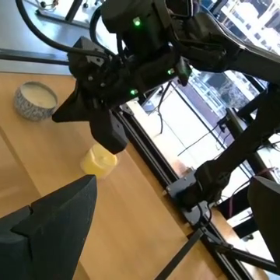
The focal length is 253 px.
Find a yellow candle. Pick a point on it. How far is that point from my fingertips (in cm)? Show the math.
Where the fingertips would meet: pixel (172, 186), depth ≈ 11.0 cm
Yellow candle: pixel (99, 162), depth ≈ 38.0 cm
Forward = object depth - fingertip depth = 38.0 - 11.0 = 27.0 cm
Right of the fingertips ≈ -8.5 cm
Down from the fingertips ≈ 1.1 cm
Straight-line distance = √(forward² + right² + down²) = √(27.0² + (-8.5)² + 1.1²) = 28.3 cm
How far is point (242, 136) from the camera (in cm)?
58.3
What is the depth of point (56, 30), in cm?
259.1
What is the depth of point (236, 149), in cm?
59.8
